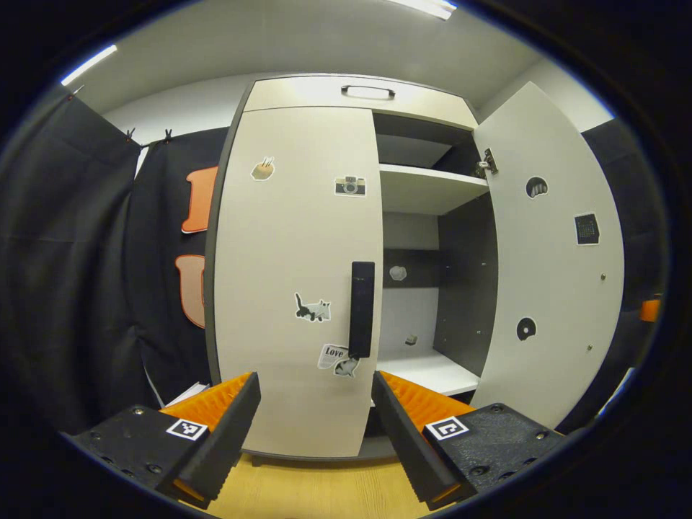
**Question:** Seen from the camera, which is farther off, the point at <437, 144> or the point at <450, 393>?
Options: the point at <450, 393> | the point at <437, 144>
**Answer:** the point at <437, 144>

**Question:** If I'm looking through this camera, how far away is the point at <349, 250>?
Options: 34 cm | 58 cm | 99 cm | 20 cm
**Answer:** 34 cm

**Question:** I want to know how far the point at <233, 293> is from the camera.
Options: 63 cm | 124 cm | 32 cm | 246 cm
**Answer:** 32 cm

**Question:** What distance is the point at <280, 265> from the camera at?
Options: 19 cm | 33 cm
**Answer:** 33 cm

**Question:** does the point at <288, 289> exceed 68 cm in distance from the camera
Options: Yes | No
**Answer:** No

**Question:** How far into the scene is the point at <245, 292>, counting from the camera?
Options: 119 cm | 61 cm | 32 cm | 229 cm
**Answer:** 32 cm

